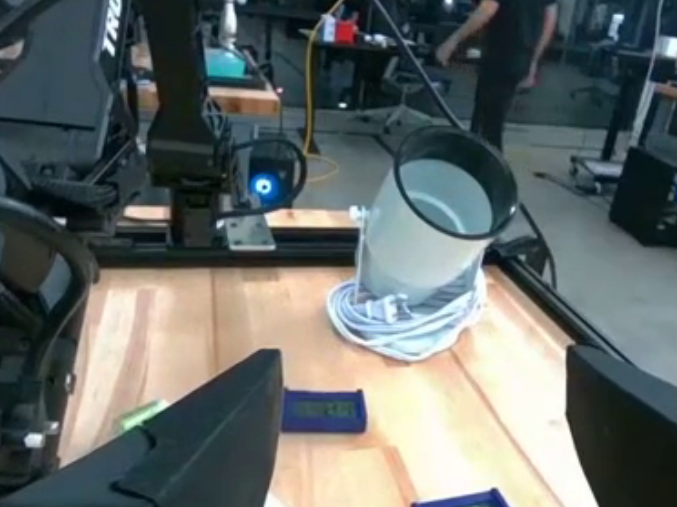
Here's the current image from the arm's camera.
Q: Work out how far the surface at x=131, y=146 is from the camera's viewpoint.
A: Roughly 12.8in.
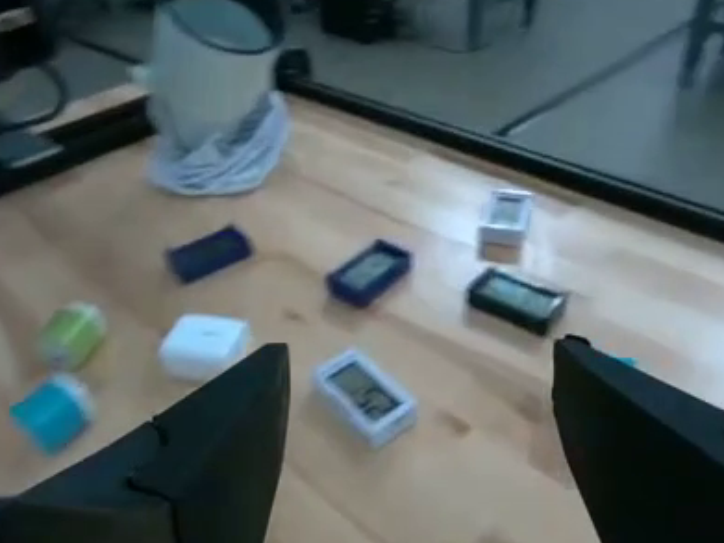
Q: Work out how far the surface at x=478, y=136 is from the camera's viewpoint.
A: Roughly 24.1in.
